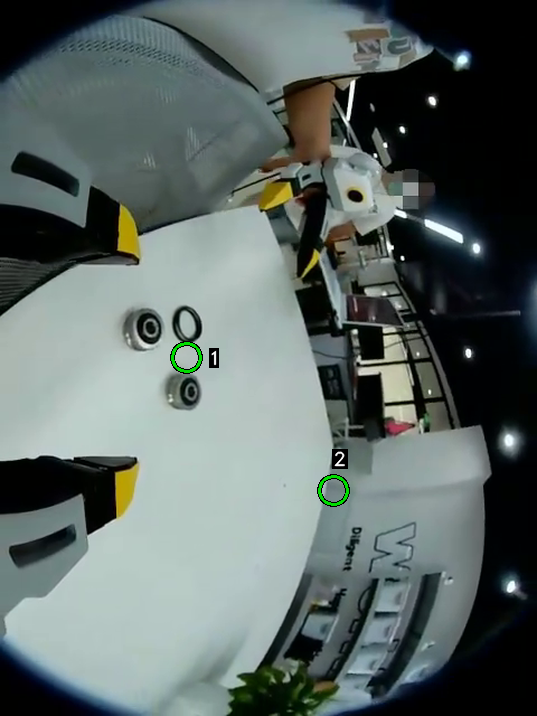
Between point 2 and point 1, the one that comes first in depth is point 1.
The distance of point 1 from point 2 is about 1.214 m.
